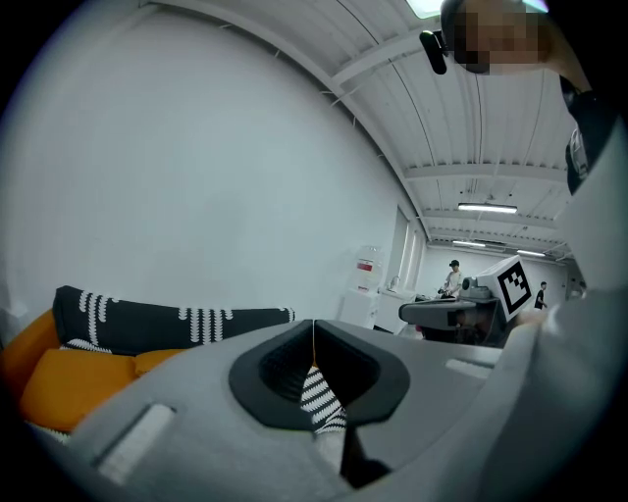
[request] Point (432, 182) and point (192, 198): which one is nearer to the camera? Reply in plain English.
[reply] The nearer one is point (192, 198).
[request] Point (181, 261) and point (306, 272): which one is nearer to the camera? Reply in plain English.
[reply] The nearer one is point (181, 261).
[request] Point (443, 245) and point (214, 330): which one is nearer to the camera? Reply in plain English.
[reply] The nearer one is point (214, 330).
